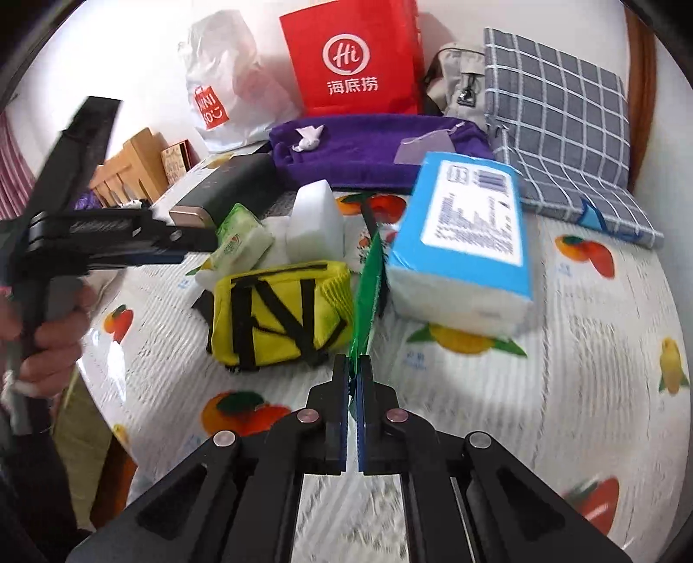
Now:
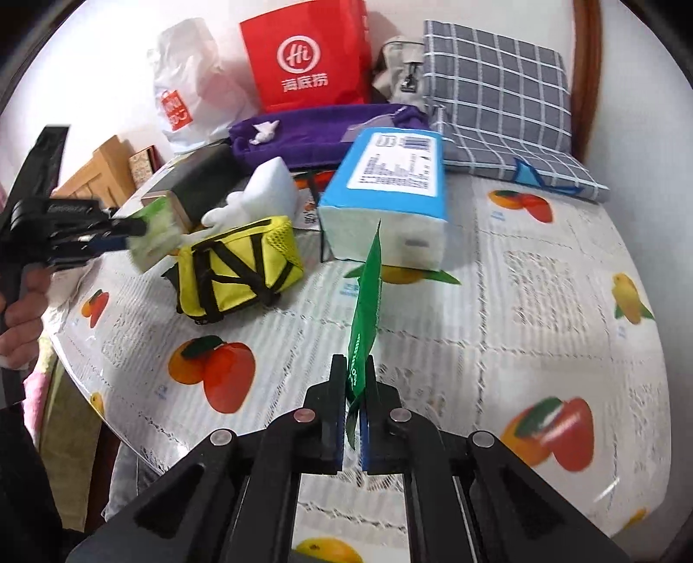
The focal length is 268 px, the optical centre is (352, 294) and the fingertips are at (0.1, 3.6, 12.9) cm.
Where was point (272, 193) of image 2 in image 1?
[322, 227]
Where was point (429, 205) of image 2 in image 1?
[516, 278]
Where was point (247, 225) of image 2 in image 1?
[298, 266]
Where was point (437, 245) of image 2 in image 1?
[512, 318]
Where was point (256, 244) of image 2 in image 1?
[307, 293]
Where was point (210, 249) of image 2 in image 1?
[252, 287]
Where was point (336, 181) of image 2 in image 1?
[406, 228]
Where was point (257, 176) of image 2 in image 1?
[303, 201]
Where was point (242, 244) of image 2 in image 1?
[290, 289]
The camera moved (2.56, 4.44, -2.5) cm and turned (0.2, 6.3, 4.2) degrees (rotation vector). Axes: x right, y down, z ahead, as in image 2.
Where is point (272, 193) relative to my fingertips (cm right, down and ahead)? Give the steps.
Match in image 1: (322, 227)
Lens distortion: too large to triangulate
Estimated depth ≈ 21.6 cm
Right of the camera ≈ -7.1 cm
Down from the camera ≈ -8.9 cm
Offset = (right, down, depth) - fingertips = (-7.1, -8.9, 21.6) - (0.1, 3.6, 12.9) = (-7.2, -12.5, 8.7) cm
Would the fingertips close on that exact spot? no
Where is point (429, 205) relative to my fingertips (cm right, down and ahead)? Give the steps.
Match in image 1: (516, 278)
Lens distortion: noticeable, but triangulation still works here
With the camera's turn undone = (516, 278) rotated by (-0.2, -6.3, -4.2) degrees = (476, 270)
Shift in y = 270 - 205 = 65 px
Pixels from centre = 270 - 294 = -24 px
Depth = (focal length × move down - pixels from centre × move ahead) / shift = (268 × 4.44 - (-24) × (-2.5)) / 65 = (1189.92 - 60) / 65 = 1129.92 / 65 = 17.4 cm
Right of the camera ≈ 5.4 cm
Down from the camera ≈ -6.2 cm
Offset = (right, down, depth) - fingertips = (5.4, -6.2, 17.4) - (0.1, 3.6, 12.9) = (5.3, -9.8, 4.5) cm
Would the fingertips close on that exact spot? no
